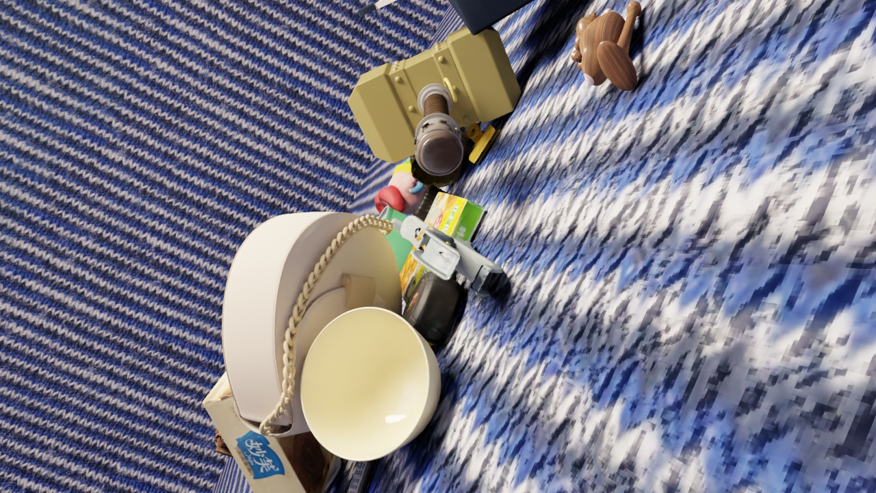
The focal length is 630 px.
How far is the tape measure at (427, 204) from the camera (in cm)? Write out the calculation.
Endpoints: (437, 187), (415, 216)
Actual span ≈ 4.8 cm
Apparent span = √((437 − 415)² + (216 − 187)²) = 36 px
Distance = focal length × actual span ÷ apparent span = 630 × 4.8 ÷ 36 = 84.0 cm
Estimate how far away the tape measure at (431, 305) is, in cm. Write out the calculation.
Endpoints: (453, 278), (419, 334)
Actual span ≈ 6.1 cm
Apparent span = √((453 − 419)² + (334 − 278)²) = 66 px
Distance = focal length × actual span ÷ apparent span = 630 × 6.1 ÷ 66 = 58.2 cm
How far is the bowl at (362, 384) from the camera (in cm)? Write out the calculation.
Endpoints: (368, 307), (368, 461)
Actual span ≈ 12.8 cm
Apparent span = 461 − 307 = 154 px
Distance = focal length × actual span ÷ apparent span = 630 × 12.8 ÷ 154 = 52.4 cm
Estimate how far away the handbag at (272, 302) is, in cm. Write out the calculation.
Endpoints: (305, 212), (305, 432)
Actual span ≈ 21.7 cm
Apparent span = 432 − 212 = 220 px
Distance = focal length × actual span ÷ apparent span = 630 × 21.7 ÷ 220 = 62.1 cm
